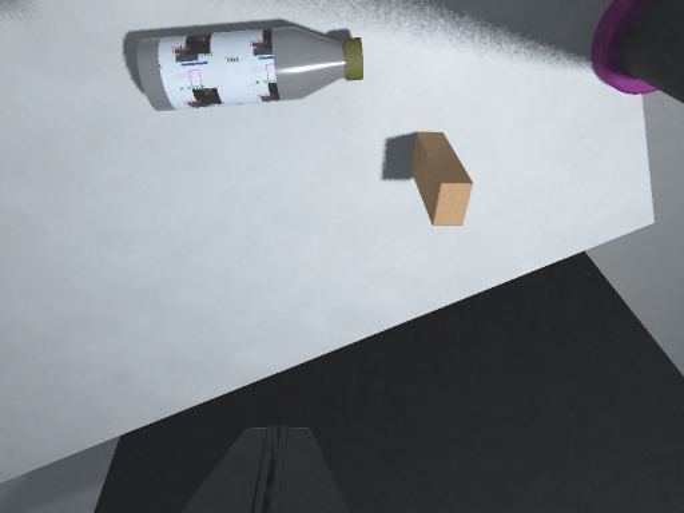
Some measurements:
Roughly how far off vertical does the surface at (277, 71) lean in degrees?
83 deg.
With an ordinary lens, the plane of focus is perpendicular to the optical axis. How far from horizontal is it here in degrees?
38 deg.
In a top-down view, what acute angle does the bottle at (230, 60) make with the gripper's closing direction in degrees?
4 deg.
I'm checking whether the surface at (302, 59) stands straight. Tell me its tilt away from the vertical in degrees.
60 deg.
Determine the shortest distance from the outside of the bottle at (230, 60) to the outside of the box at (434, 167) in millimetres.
78 mm.
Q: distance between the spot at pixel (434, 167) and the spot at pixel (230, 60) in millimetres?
172 mm.
